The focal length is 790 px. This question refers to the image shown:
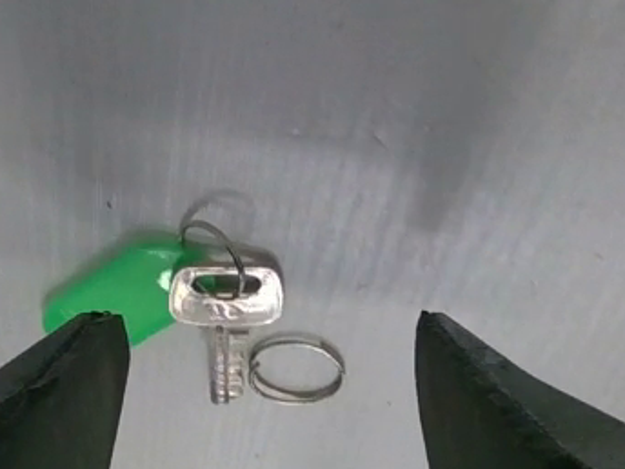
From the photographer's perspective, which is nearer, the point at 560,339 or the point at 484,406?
the point at 484,406

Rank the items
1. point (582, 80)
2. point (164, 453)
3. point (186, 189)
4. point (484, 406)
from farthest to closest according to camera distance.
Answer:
point (164, 453), point (186, 189), point (582, 80), point (484, 406)

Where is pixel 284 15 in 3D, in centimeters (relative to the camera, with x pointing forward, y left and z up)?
(12.0, 0.4, 3.3)

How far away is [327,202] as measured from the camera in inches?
5.68

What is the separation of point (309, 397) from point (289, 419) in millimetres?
12

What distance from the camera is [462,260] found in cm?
15.1

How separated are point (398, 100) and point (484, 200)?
26 millimetres

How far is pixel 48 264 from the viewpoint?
0.163 m

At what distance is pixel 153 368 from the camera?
0.605 ft

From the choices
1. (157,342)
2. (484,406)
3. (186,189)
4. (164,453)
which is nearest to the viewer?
(484,406)

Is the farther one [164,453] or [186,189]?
[164,453]

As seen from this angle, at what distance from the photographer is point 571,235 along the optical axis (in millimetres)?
145

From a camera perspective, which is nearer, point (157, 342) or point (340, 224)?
point (340, 224)

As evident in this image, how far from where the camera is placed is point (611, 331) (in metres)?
0.161

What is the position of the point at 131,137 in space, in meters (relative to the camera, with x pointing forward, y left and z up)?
(0.138, 0.032, 0.017)

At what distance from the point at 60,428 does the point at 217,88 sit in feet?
0.193

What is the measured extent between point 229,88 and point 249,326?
5.8cm

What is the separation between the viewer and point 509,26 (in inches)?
4.65

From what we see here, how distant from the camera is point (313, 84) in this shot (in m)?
0.128

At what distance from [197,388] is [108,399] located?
0.184 feet

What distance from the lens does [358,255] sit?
15.3 centimetres

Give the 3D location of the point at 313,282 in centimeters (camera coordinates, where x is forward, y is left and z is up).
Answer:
(15.9, 0.0, -1.0)
